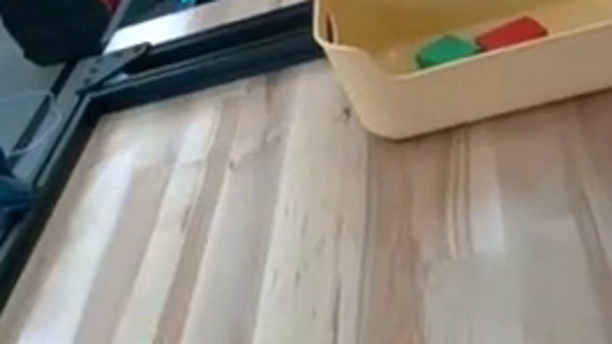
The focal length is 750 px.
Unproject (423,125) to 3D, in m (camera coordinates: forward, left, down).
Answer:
(0.468, -0.072, -0.027)

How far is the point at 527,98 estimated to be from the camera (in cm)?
45.4

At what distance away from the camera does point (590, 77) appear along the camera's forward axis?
44.4cm

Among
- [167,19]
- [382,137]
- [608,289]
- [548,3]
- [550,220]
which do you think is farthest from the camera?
[167,19]

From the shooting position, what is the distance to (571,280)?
349mm

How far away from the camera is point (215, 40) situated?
669mm

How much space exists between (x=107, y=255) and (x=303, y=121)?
166 millimetres

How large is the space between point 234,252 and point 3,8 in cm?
304.5

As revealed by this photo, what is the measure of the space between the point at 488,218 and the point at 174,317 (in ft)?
0.597

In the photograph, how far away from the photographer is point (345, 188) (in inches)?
18.30

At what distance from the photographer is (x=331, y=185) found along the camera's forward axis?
46.9cm

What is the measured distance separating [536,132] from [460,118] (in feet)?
0.151

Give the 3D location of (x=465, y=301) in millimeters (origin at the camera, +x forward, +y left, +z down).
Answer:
(360, -77, 63)

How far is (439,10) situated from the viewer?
0.551 m

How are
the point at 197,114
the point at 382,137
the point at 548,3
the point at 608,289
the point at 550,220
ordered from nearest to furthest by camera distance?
1. the point at 608,289
2. the point at 550,220
3. the point at 382,137
4. the point at 548,3
5. the point at 197,114

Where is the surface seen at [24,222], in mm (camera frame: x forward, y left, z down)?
(525, 200, 36)

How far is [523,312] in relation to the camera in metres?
0.343

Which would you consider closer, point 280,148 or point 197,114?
point 280,148

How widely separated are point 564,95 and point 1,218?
398 mm

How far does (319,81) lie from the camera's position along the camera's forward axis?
580 millimetres

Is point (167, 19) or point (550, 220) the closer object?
point (550, 220)

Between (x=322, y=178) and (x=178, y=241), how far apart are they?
99 mm
